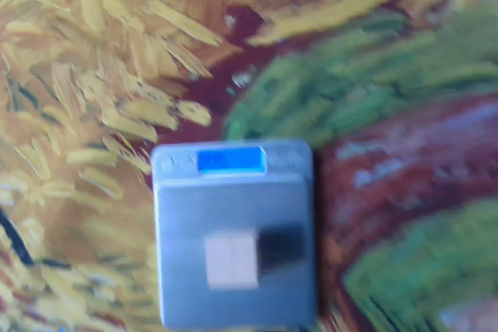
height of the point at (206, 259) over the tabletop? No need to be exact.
17 mm.
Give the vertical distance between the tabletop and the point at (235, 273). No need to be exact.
18 mm.
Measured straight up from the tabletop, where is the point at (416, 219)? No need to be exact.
0 mm.
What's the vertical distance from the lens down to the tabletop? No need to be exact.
341 mm.
